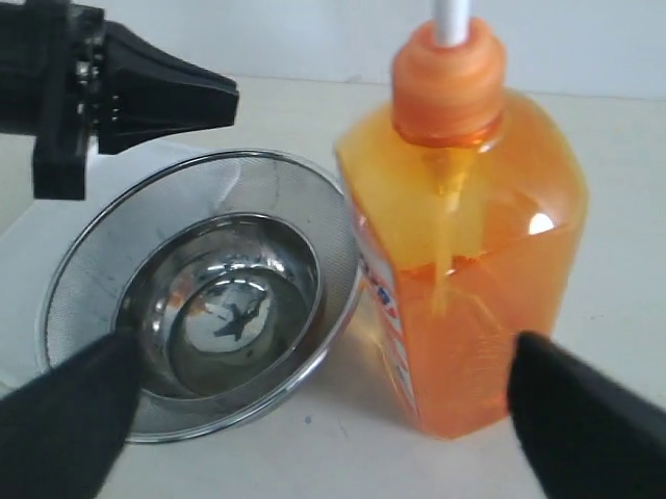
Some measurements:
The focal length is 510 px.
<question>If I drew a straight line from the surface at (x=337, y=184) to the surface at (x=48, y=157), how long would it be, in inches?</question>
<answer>About 8 inches.</answer>
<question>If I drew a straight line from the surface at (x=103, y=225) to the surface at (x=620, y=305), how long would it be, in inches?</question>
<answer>About 15 inches.</answer>
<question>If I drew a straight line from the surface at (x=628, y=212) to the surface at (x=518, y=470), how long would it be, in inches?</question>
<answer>About 9 inches.</answer>
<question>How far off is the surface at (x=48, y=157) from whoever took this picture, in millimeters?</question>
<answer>About 201 millimeters.</answer>
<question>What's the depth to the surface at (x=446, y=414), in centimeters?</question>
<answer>About 28 centimeters.</answer>
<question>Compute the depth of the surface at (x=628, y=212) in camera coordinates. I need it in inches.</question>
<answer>About 16 inches.</answer>
